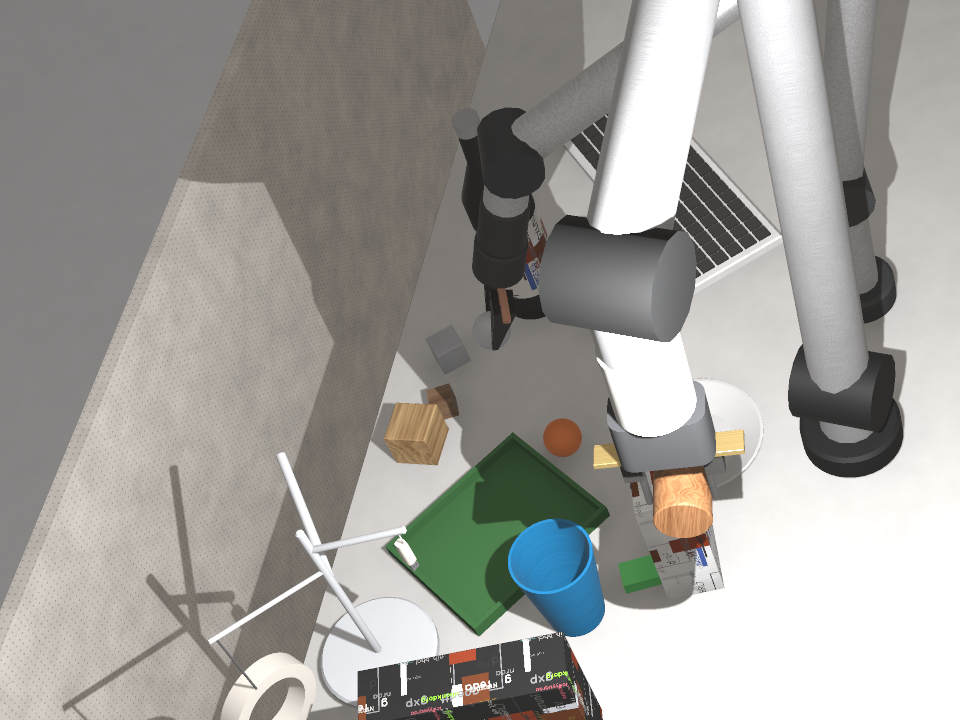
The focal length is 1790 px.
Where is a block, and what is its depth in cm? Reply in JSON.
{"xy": [416, 433], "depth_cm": 199.0}
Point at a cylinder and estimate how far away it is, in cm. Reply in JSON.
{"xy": [682, 502], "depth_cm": 142.8}
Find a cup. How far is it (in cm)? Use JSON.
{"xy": [555, 567], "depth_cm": 184.1}
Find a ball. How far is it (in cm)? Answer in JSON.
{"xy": [562, 437], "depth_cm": 194.4}
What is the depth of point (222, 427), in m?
2.31
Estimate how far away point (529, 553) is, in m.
1.81
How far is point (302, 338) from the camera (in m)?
2.53
